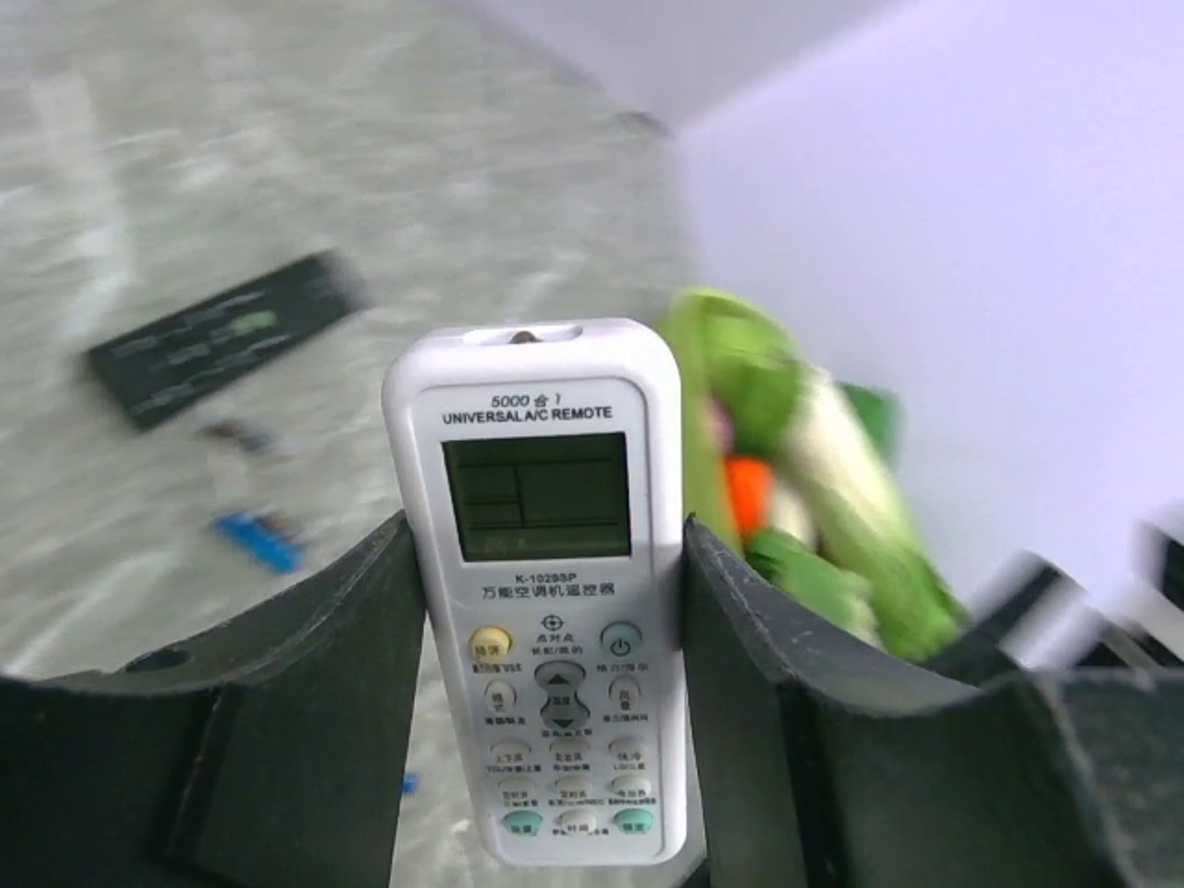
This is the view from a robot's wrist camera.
[request] Compared to 30mm, is the black remote @ <167, 365> wider?
[reply] Yes
[request] Which is closer: the black remote @ <167, 365>, the white remote control @ <537, 433>?
[reply] The white remote control
[request] Looking at this photo, what's the depth of the blue battery @ <241, 528>? (in millimetres)
[reply] Approximately 344mm
